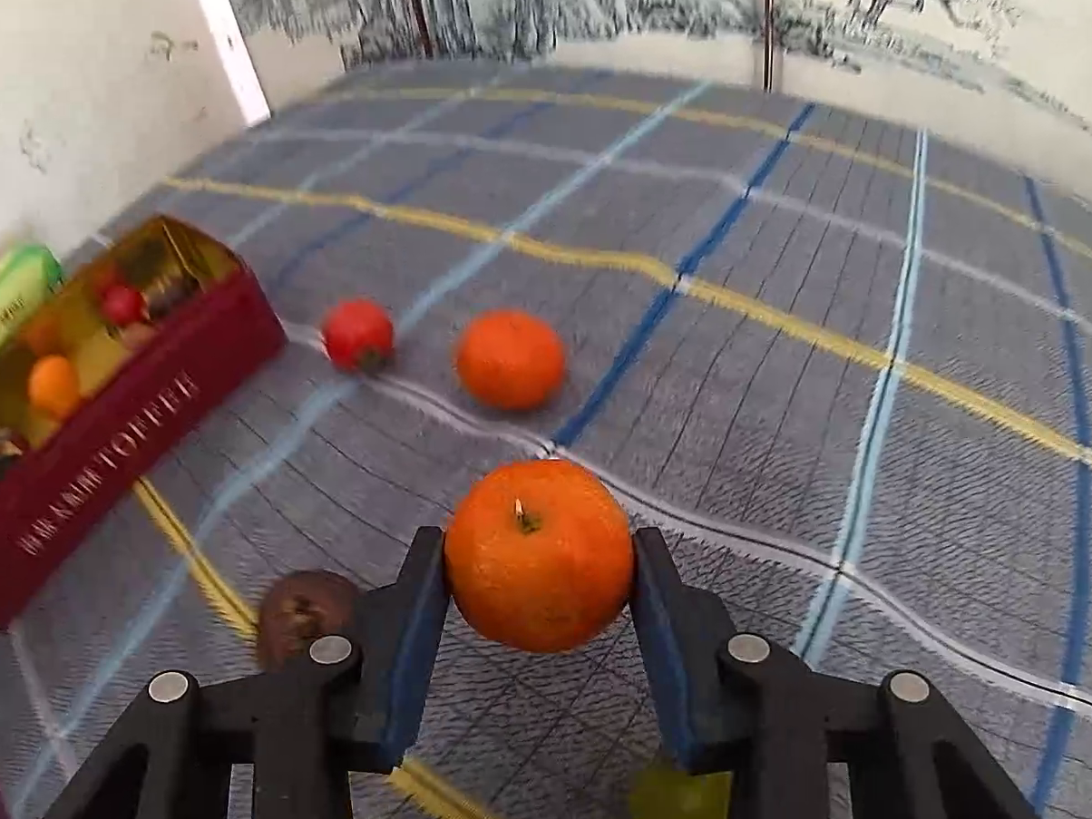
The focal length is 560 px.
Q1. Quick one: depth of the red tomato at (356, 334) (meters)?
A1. Estimated at 0.224 m.

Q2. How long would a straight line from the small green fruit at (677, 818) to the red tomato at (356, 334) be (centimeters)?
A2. Roughly 20.5 cm.

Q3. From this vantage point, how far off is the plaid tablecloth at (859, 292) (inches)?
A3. I'd say 9.2 in.

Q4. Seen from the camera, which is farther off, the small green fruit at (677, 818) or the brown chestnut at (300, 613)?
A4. Probably the brown chestnut.

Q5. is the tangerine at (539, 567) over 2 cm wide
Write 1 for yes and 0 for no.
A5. 1

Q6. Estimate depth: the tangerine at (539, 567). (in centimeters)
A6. It's roughly 10.1 cm from the lens.

